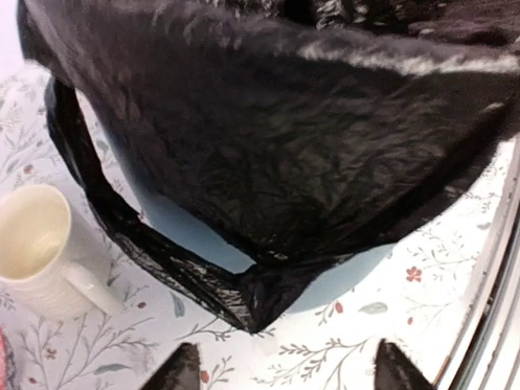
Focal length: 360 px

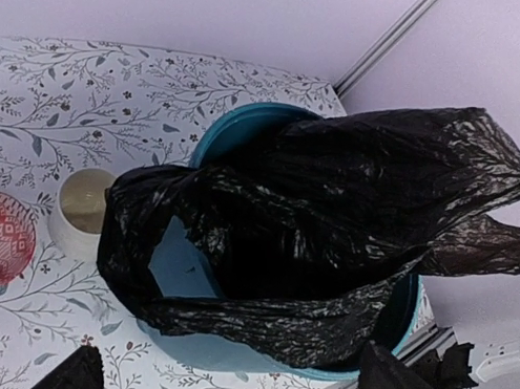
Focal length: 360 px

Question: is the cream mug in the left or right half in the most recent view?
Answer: left

